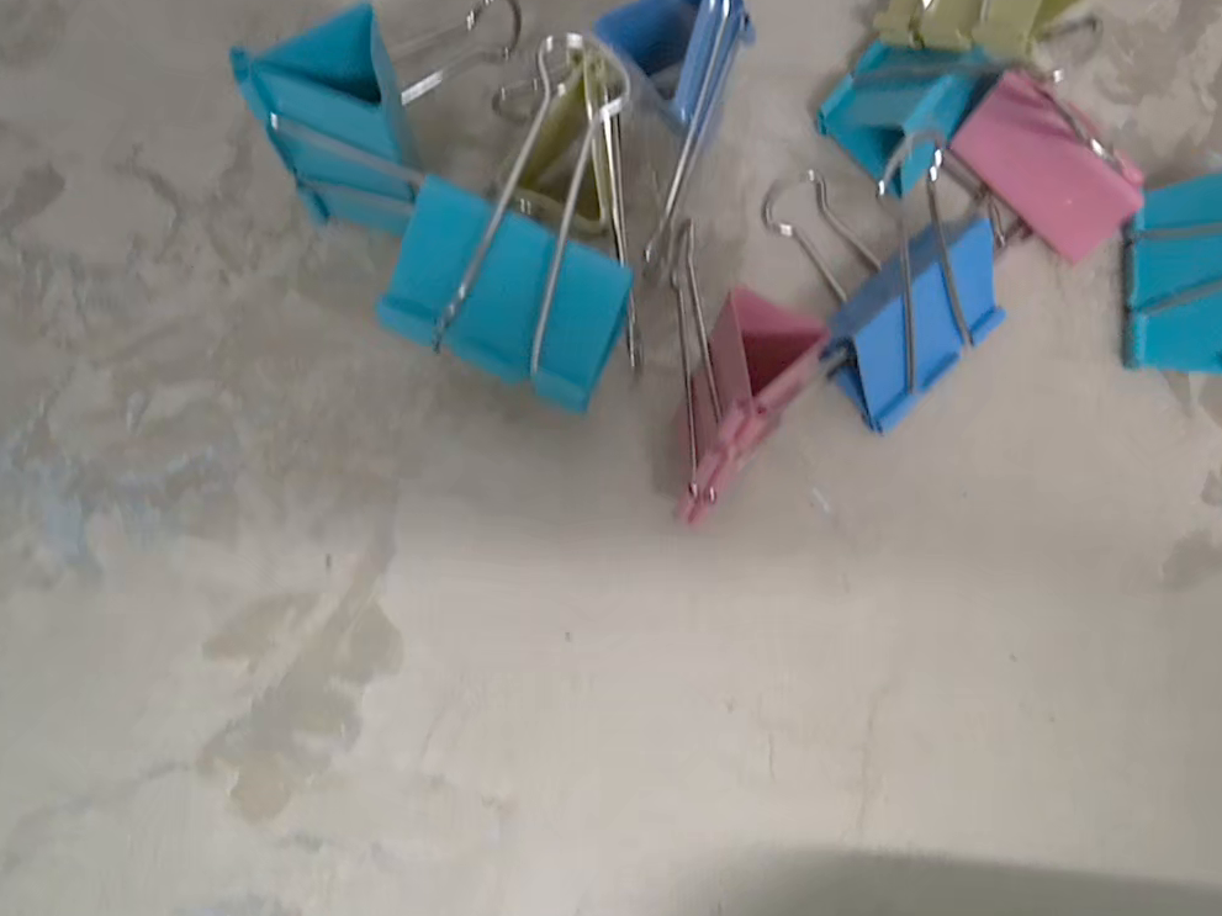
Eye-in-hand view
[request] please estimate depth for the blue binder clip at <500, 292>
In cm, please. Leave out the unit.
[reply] 17.9
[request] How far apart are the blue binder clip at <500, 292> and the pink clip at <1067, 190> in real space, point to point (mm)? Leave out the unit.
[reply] 158
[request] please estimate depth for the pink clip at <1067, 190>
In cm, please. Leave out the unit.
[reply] 22.7
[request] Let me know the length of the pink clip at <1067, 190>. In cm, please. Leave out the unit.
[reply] 5.0
